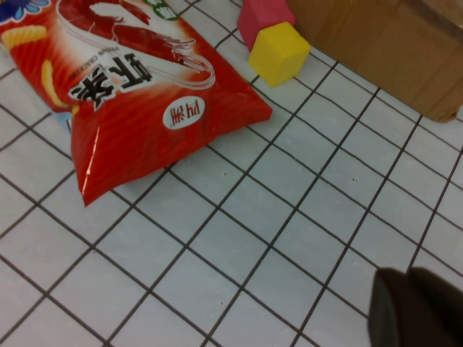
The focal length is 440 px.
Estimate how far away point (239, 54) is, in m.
0.40
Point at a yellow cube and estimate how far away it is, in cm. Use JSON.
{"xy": [280, 50], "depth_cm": 36.2}
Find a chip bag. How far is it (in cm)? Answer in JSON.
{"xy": [147, 90], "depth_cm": 27.4}
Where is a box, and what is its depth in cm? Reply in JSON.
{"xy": [401, 43], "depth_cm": 37.3}
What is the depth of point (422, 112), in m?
0.41
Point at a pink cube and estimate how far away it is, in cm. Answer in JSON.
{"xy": [259, 14], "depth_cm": 37.5}
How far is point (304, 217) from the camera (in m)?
0.34
